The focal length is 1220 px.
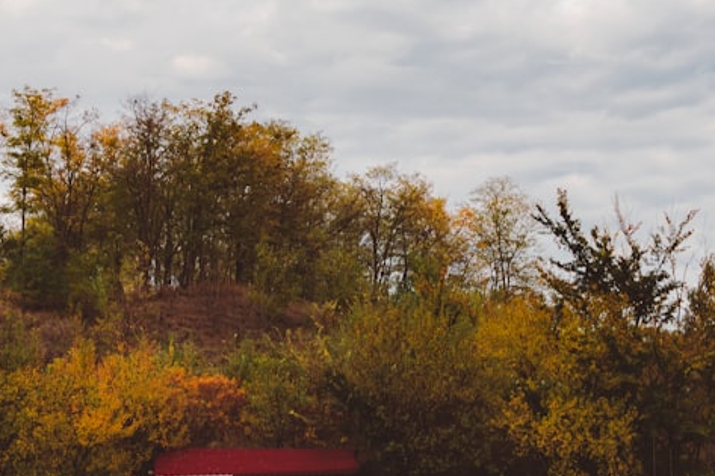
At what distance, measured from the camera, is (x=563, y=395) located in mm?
49173

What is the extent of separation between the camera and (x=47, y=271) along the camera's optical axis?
7647 centimetres

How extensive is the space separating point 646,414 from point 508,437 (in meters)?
5.35

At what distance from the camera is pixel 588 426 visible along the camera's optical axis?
47.9m

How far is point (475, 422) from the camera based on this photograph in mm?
48781

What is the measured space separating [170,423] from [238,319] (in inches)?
1107

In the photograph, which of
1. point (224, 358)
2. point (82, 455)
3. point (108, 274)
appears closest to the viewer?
point (82, 455)

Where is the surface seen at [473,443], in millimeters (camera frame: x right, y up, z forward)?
(4598, -8157, 48583)

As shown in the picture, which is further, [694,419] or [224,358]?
[224,358]

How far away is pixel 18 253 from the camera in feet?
255

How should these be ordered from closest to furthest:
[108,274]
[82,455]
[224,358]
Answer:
[82,455], [224,358], [108,274]

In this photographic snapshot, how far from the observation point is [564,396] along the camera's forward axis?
49079 mm

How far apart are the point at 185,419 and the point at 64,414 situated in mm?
6059

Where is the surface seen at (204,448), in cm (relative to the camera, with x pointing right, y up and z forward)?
(-646, -892, 5110)

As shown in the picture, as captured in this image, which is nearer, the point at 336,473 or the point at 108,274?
the point at 336,473

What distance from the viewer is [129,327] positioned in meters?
73.9

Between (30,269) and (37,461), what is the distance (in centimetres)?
3178

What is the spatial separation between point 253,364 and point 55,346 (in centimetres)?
1537

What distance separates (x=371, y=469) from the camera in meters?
50.0

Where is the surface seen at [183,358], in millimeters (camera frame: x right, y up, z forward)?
(-8337, -5798, 58032)

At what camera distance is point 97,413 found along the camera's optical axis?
4757 centimetres

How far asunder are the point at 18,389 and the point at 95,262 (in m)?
31.6
